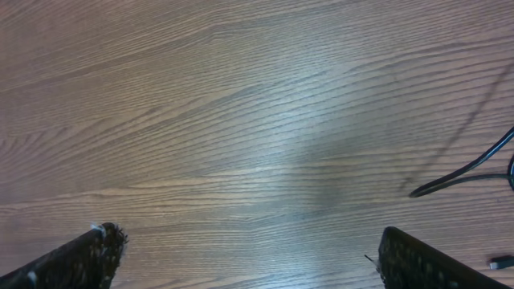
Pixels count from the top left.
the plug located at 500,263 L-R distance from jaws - 12.0 in to the right
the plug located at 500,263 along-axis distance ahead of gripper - 6.4 in
